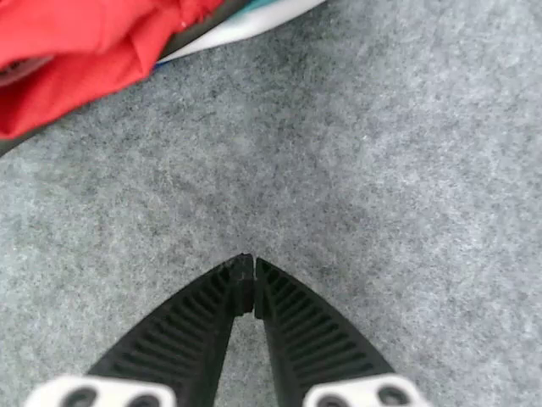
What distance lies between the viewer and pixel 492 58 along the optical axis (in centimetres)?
13.4

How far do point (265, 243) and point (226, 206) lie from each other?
0.02 m

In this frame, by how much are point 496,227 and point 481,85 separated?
5.0 centimetres

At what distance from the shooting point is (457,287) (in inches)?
5.09

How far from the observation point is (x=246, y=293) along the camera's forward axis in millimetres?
120

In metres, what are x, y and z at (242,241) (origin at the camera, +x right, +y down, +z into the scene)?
(-0.013, 0.014, 0.141)

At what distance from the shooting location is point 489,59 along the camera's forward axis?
0.441 ft

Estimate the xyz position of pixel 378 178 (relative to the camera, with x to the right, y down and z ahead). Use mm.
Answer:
(35, -9, 136)

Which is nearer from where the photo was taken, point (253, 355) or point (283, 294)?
point (283, 294)

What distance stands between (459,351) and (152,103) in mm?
143

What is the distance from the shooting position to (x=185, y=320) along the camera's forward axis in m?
0.10

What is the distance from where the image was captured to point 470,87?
13.4 cm

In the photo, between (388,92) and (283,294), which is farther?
(388,92)

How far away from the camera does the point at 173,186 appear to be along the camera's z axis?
0.15m

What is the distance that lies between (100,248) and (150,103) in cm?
6.0

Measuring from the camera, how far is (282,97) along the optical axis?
0.471ft

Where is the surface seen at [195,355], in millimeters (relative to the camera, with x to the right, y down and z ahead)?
(-19, 34, 87)

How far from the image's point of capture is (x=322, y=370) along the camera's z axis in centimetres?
8.4

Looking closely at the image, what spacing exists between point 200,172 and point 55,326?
3.22 inches

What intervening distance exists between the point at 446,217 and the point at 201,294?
85 millimetres
